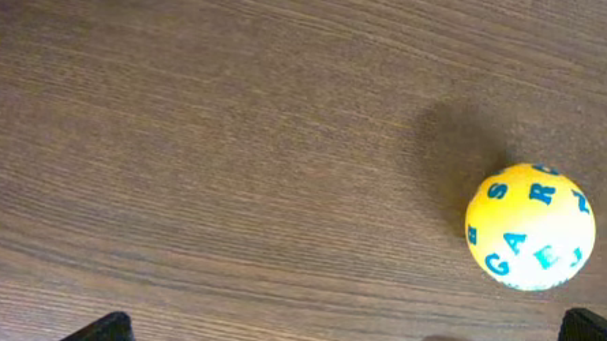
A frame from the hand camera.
[request] I want a half-size crop that excludes the yellow ball. Which half do I discard, left or right?
[reply] right
[request] From the wrist camera's view, on which side of the gripper, left or right, could another object sit without sharing the yellow ball's side?
[reply] left
